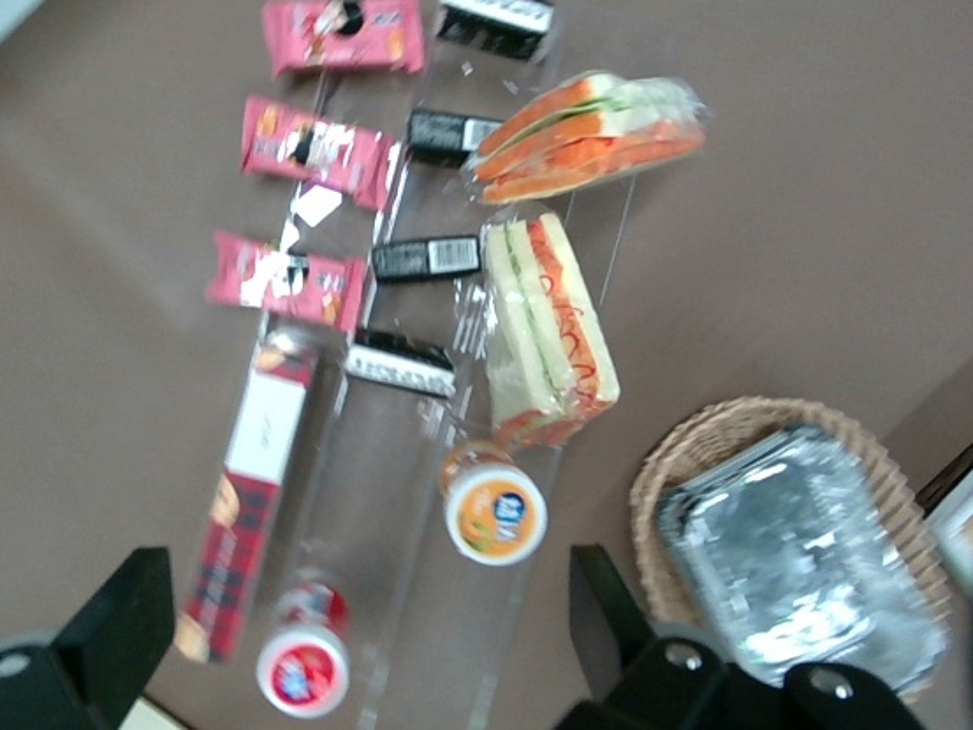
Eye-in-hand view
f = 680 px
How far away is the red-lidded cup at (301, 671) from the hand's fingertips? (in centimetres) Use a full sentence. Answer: The red-lidded cup at (301, 671) sits 34.0 centimetres from the gripper's fingertips.
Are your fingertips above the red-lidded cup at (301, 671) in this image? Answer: Yes.
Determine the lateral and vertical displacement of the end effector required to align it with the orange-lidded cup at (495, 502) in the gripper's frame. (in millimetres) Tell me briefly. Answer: Shift 51 millimetres to the right and 76 millimetres down.
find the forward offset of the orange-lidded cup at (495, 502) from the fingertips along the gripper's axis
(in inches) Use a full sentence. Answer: The gripper's remaining advance to be level with the orange-lidded cup at (495, 502) is 8.4 inches.
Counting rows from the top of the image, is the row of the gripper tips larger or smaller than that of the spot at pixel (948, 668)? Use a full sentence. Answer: The row number is smaller for the gripper tips.
